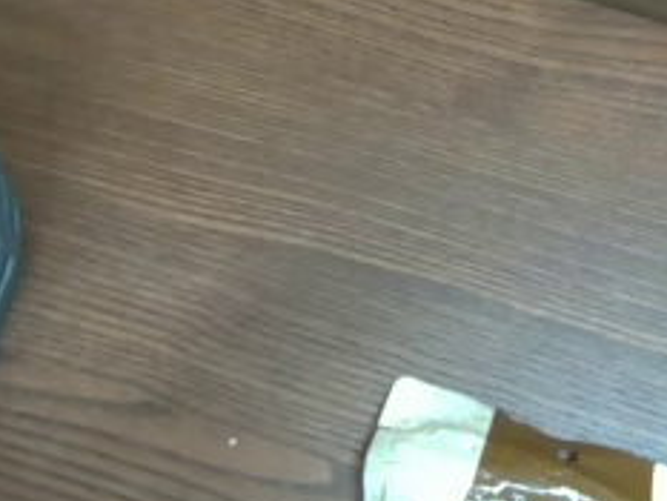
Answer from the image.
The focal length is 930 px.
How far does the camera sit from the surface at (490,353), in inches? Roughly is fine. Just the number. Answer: 16
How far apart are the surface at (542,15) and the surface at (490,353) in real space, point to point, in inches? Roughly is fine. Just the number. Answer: 7
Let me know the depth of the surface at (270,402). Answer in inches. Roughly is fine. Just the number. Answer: 16
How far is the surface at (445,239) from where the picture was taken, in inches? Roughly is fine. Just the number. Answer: 17
